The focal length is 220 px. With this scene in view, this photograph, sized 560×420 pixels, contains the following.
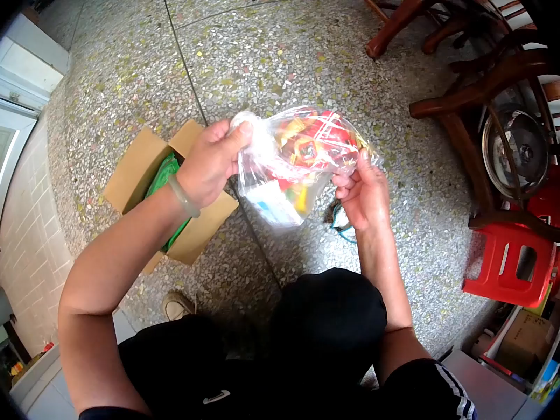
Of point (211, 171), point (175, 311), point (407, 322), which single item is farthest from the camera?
point (175, 311)

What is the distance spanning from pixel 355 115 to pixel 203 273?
1.985ft

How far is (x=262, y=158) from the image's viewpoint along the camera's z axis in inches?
10.20

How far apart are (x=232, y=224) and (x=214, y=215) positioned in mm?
161

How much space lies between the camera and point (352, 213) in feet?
1.00

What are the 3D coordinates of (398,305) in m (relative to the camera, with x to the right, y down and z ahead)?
(0.185, 0.149, 0.274)

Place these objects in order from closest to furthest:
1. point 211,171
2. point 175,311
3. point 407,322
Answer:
point 211,171 < point 407,322 < point 175,311

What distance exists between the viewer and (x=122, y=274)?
17.6cm

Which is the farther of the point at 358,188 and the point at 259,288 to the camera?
the point at 259,288

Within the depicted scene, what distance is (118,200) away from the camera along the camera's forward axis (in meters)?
0.33

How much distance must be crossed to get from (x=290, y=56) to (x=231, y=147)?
1.585 feet

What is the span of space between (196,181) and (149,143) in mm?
206

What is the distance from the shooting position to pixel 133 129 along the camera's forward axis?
46.6cm

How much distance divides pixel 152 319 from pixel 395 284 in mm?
651

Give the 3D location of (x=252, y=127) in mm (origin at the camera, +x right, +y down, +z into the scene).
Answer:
(-32, -95, 235)

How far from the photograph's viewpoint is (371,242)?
11.38 inches

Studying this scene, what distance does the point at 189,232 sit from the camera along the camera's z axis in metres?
0.35

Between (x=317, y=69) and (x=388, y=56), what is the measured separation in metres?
0.32

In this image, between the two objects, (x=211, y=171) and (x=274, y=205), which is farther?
(x=274, y=205)

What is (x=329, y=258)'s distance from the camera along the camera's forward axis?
56.2 centimetres

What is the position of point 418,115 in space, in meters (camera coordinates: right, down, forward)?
(0.465, -0.320, 0.560)

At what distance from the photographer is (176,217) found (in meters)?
0.21
